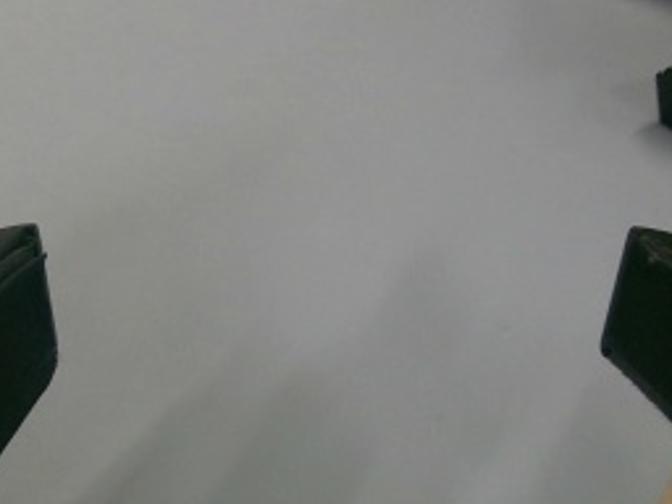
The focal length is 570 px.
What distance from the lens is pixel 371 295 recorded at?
0.159 m

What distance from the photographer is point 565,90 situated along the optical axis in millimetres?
217

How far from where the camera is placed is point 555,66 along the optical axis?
224 mm

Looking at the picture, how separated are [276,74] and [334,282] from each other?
0.284ft

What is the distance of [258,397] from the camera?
0.454 ft

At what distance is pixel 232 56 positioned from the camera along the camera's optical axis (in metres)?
0.207

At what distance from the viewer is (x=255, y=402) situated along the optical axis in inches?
5.41

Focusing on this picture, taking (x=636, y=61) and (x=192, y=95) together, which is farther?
(x=636, y=61)

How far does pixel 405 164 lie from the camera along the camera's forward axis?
0.615 feet

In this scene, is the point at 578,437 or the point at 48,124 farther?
the point at 48,124

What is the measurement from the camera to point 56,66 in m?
0.194

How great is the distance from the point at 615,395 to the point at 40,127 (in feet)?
0.611

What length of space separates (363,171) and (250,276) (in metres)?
0.053

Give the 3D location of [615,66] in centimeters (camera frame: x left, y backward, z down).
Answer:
(-10.7, -22.8, -7.1)

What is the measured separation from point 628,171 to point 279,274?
124 millimetres

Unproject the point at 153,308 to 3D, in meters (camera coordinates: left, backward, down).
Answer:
(0.048, -0.148, 0.015)

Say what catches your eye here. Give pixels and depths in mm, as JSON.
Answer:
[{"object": "mat", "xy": [261, 143], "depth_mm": 185}]

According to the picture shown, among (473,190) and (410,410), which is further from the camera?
(473,190)
